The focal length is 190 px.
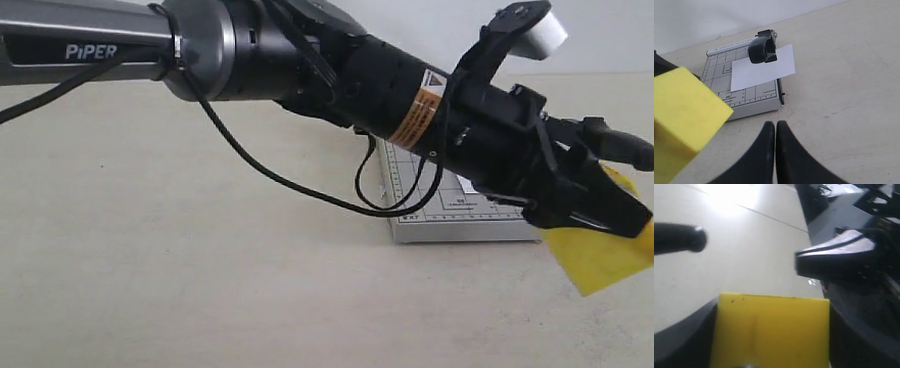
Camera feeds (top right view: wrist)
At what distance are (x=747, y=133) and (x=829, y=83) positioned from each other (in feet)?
0.60

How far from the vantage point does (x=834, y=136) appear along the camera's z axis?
294 millimetres

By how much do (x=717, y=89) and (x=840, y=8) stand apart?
42.4cm

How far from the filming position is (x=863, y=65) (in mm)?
378

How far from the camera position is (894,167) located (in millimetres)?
244

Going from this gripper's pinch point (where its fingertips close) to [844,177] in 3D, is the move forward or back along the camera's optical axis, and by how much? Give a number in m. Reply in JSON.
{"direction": "forward", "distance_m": 0.132}

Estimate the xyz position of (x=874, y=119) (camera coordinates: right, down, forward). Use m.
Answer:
(0.151, 0.055, 0.296)

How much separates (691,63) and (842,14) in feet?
1.51

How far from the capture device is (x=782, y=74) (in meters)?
0.37

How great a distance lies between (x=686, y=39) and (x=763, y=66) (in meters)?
0.38

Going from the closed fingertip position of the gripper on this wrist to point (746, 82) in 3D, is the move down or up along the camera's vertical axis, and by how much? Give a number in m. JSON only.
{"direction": "up", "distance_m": 0.035}

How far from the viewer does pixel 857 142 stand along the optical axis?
0.28 m

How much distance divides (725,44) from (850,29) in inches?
14.57

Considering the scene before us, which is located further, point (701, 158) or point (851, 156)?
point (701, 158)

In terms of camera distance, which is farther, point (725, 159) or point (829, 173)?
point (725, 159)

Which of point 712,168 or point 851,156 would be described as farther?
point 712,168

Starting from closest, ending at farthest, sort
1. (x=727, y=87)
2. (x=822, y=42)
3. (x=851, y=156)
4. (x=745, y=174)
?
(x=745, y=174) < (x=851, y=156) < (x=727, y=87) < (x=822, y=42)

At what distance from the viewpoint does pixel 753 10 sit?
0.58 m

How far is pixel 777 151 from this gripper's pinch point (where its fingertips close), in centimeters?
1.9

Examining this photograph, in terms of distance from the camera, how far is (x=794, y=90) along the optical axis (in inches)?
15.08

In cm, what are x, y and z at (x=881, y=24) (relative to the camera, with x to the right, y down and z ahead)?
(25.1, -14.3, 45.6)

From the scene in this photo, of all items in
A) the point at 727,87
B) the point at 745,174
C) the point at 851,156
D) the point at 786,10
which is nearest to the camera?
the point at 745,174

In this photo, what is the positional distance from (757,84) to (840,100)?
155 millimetres

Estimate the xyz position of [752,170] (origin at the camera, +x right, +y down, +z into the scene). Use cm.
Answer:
(-0.8, 3.0, 6.7)

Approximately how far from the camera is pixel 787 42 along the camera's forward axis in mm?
513

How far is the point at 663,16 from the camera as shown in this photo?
0.58 metres

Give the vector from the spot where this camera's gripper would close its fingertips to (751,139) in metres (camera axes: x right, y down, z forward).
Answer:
(-0.043, 0.065, 0.210)
